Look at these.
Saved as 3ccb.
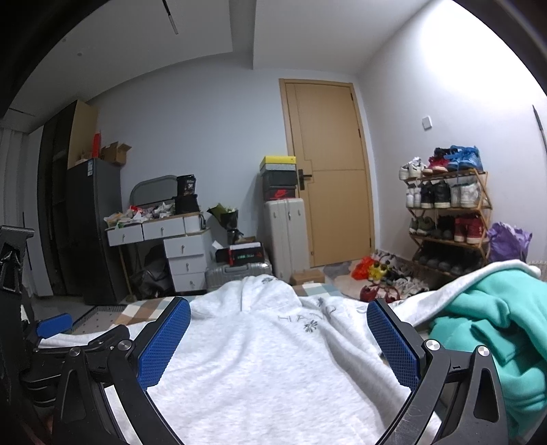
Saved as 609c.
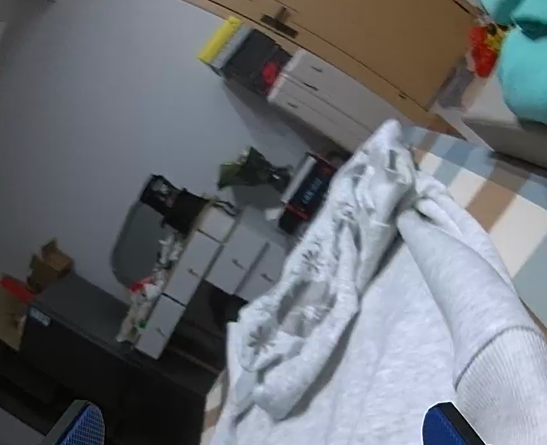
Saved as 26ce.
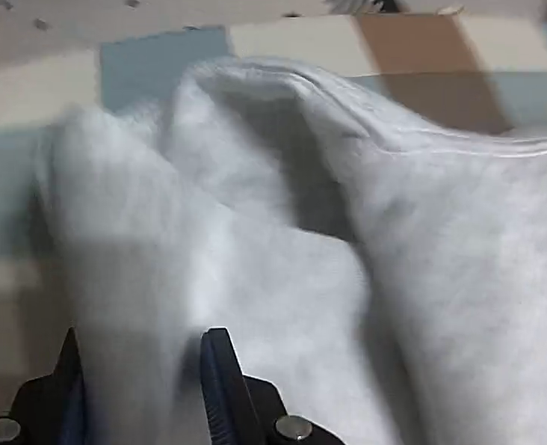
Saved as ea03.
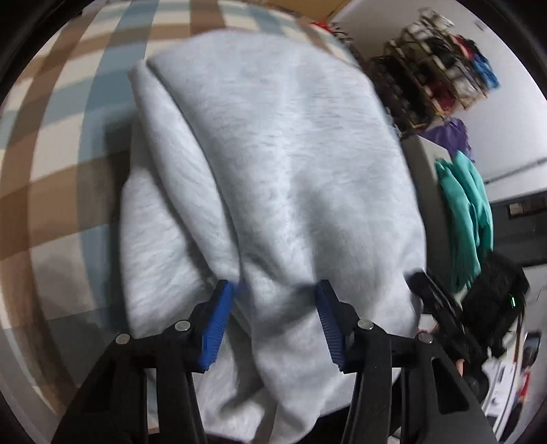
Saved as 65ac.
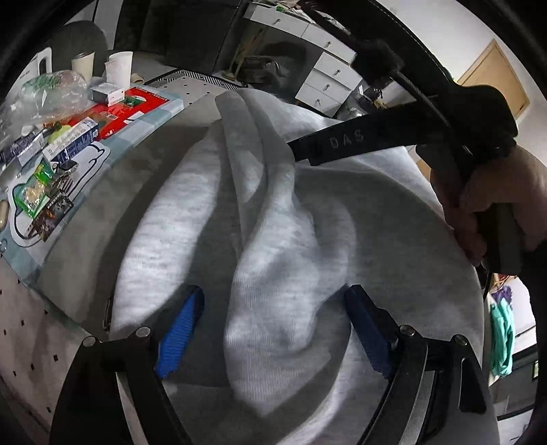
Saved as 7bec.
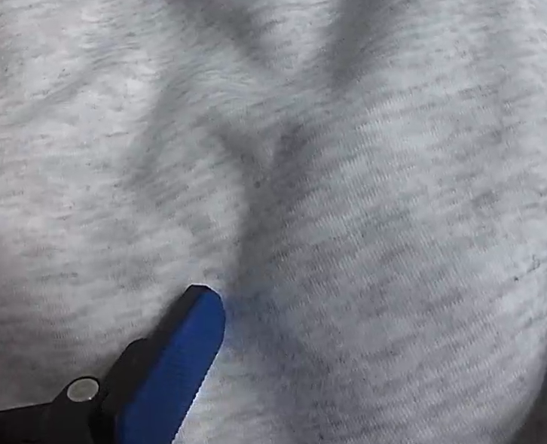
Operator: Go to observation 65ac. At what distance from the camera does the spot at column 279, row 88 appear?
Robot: Roughly 4.1 feet from the viewpoint.
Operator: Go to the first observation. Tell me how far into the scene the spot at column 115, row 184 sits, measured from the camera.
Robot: About 5.2 feet.
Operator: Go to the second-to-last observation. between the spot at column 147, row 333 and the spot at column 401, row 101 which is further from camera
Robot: The more distant is the spot at column 401, row 101.
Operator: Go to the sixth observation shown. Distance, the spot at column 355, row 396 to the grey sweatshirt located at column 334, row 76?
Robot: Around 0.3 feet, point to point.
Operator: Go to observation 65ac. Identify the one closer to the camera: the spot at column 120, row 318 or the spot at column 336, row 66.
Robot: The closer one is the spot at column 120, row 318.
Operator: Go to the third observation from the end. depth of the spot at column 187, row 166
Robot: About 0.3 feet from the camera.
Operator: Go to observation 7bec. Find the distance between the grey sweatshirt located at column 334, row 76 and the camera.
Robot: Roughly 0.4 feet from the viewpoint.
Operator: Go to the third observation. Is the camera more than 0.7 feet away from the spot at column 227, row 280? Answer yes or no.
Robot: No.
